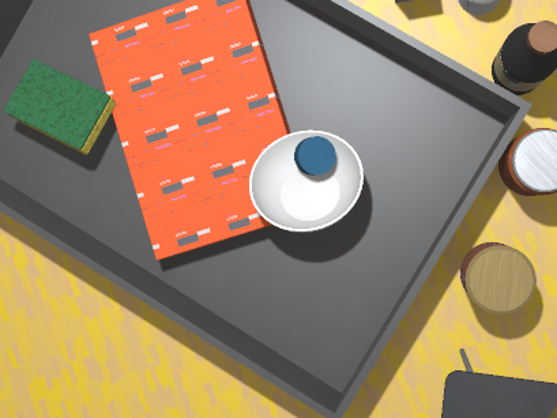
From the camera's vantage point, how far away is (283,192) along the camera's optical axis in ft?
3.692

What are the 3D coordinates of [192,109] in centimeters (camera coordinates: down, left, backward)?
(-11.7, 10.1, -115.2)

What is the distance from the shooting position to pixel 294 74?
3.902ft

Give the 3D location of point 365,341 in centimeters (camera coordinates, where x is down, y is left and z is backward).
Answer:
(15.7, -10.4, -118.0)

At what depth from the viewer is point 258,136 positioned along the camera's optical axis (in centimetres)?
114.2

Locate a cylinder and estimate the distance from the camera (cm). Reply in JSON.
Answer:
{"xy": [315, 155], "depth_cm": 109.5}

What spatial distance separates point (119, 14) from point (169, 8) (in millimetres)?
94

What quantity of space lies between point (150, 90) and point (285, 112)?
0.541 feet

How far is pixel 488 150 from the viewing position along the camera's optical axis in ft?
3.809

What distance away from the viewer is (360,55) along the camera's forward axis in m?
1.179

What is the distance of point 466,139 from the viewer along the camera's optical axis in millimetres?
1164

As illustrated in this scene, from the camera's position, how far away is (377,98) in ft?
3.861

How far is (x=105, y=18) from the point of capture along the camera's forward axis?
48.01 inches

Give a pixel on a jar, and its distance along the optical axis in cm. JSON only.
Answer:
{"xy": [538, 162], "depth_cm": 102.4}
